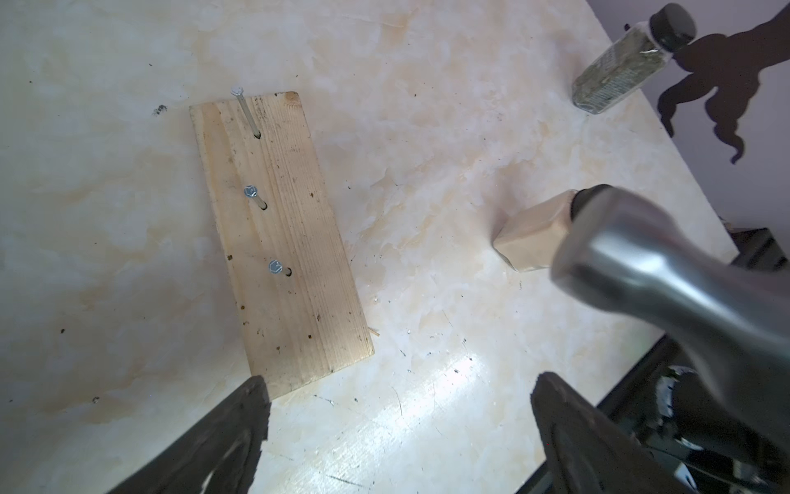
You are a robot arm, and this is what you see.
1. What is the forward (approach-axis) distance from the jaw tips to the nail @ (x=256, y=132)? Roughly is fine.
approx. 155 mm
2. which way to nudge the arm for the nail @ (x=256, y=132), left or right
left
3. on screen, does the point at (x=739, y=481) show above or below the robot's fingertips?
below
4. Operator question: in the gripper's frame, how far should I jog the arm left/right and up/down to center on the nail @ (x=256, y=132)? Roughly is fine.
left 106 mm, up 60 mm
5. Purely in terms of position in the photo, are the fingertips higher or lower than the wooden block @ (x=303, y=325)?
lower
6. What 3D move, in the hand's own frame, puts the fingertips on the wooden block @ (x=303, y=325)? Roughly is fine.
left 65 mm, down 47 mm, forward 80 mm
